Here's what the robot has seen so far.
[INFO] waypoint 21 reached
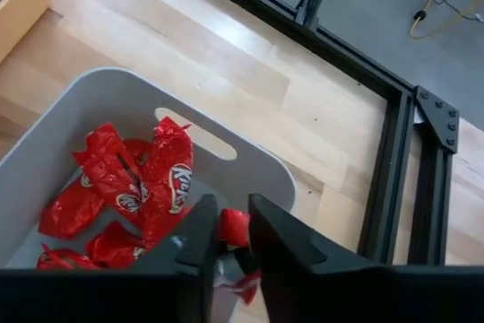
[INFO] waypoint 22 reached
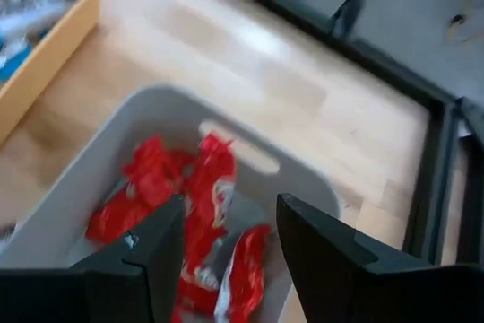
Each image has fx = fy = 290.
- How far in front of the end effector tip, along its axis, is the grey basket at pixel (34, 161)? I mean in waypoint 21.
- about 4.6 cm
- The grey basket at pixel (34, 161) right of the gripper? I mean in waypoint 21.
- nope
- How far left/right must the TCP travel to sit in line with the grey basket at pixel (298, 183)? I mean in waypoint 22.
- right: 4.4 cm
